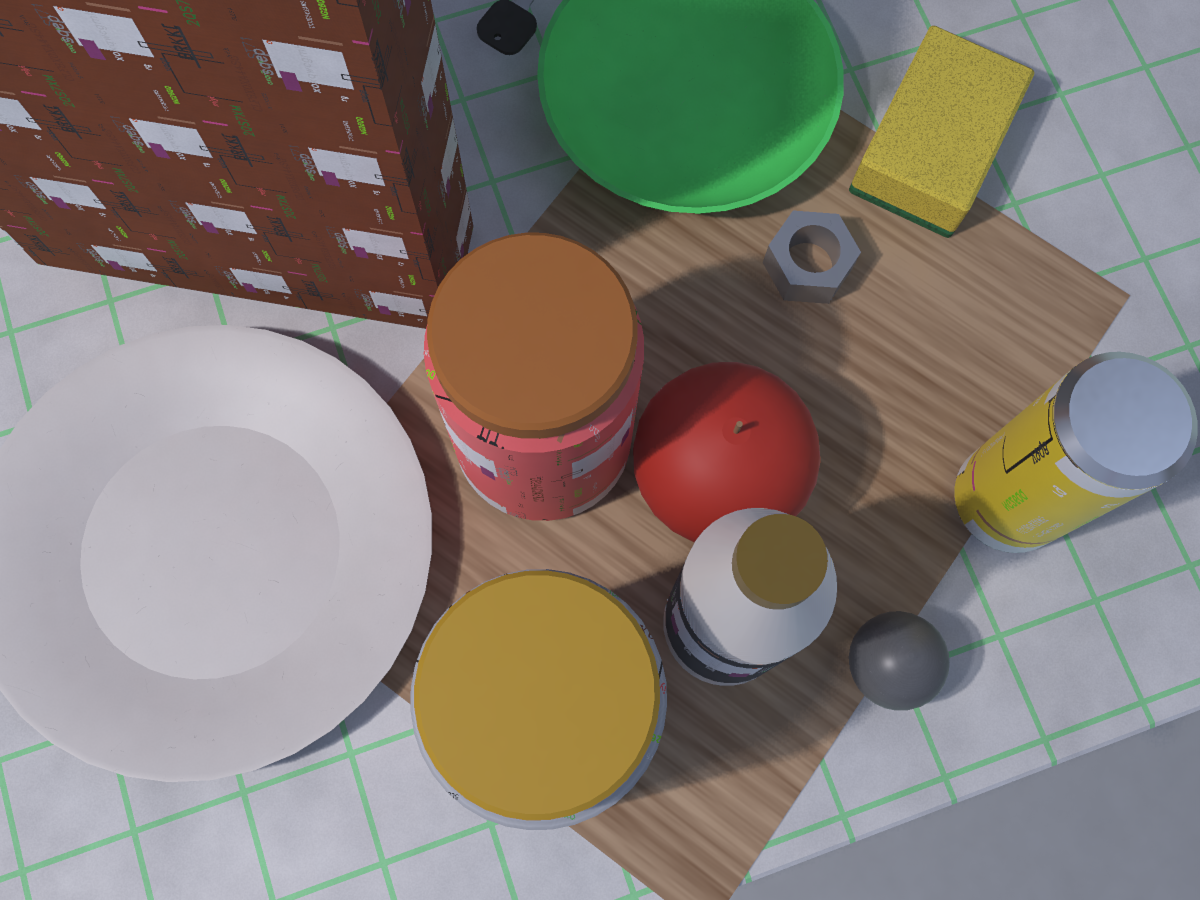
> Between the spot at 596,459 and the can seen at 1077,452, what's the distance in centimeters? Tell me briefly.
That's roughly 18.0 cm.
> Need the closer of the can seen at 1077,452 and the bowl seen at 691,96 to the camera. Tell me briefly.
The can is closer.
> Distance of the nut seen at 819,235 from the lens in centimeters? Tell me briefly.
That's 60.2 cm.
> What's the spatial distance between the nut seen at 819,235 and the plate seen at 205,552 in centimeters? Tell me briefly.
They're about 32.7 cm apart.
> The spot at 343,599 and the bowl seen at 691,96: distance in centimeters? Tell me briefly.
Close to 30.5 cm.
